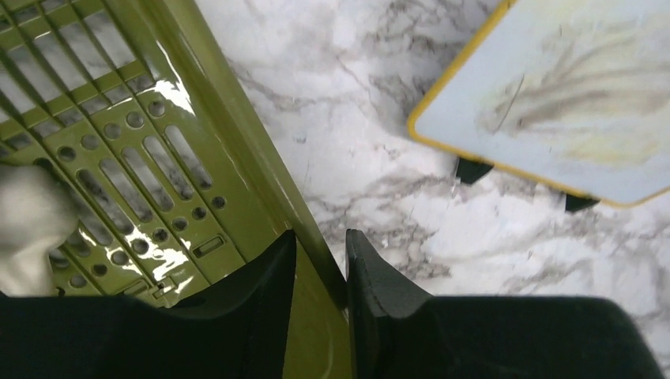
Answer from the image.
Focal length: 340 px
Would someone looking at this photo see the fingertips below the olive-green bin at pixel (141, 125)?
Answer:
yes
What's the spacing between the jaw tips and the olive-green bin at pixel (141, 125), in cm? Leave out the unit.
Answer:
16.4
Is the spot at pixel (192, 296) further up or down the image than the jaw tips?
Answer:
down
